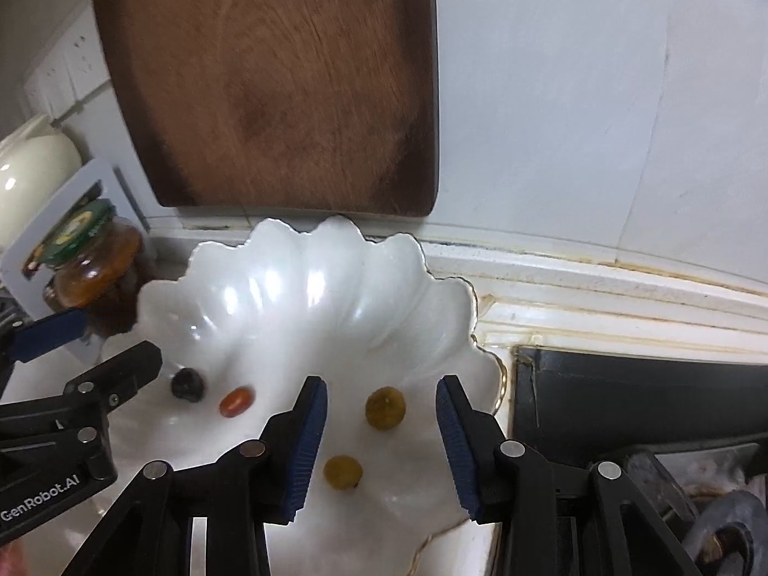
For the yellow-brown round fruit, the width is 2.6 centimetres.
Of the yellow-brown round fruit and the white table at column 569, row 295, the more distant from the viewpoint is the white table.
